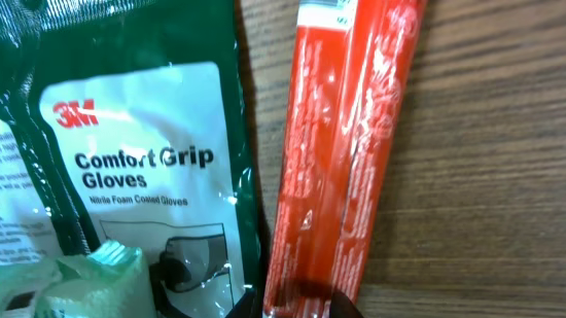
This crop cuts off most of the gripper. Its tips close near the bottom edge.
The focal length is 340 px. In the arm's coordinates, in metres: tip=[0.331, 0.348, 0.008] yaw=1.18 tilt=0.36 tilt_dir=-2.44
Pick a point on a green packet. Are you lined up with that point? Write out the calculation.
Green packet: at (64, 317)
Going straight down, the gripper lands at: (298, 300)
Offset right in the picture ~ -0.062 m
Offset up in the picture ~ -0.003 m
Picture right, in the arm's axes = (cos(yaw), sin(yaw)) = (cos(1.18), sin(1.18)) = (0.381, 0.925)
Picture up, in the arm's axes = (-sin(yaw), cos(yaw)) = (-0.925, 0.381)
Move = offset right * picture right + offset up * picture up = -0.062 * (0.381, 0.925) + (-0.003) * (-0.925, 0.381) = (-0.021, -0.058) m
Target = tip + move = (0.331, 0.348) + (-0.021, -0.058) = (0.310, 0.290) m
Length of the move = sqrt((-0.021)**2 + (-0.058)**2) = 0.062 m
Lined up (within 0.02 m)? 0.062 >= 0.02, so no
